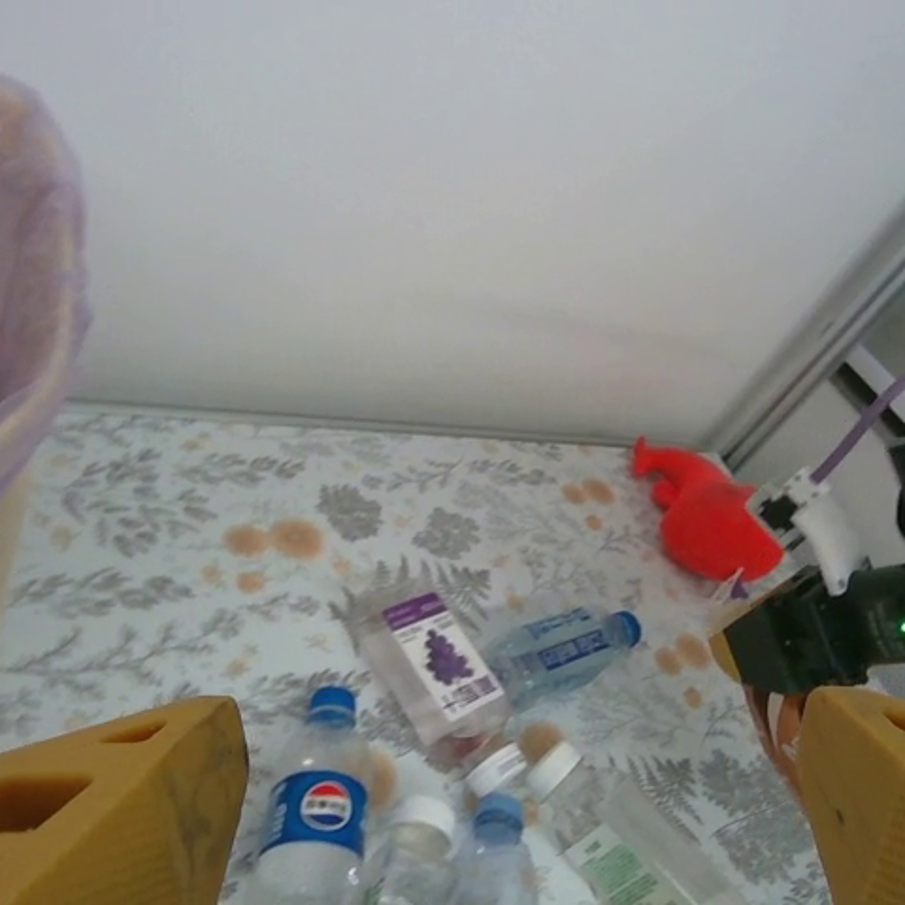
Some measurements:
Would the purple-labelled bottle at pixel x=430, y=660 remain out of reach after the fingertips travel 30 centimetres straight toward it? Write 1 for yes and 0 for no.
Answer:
1
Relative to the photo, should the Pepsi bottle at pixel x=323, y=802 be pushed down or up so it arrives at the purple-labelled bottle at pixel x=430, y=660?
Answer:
Up
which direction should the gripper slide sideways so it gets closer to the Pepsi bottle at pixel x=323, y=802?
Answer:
Left
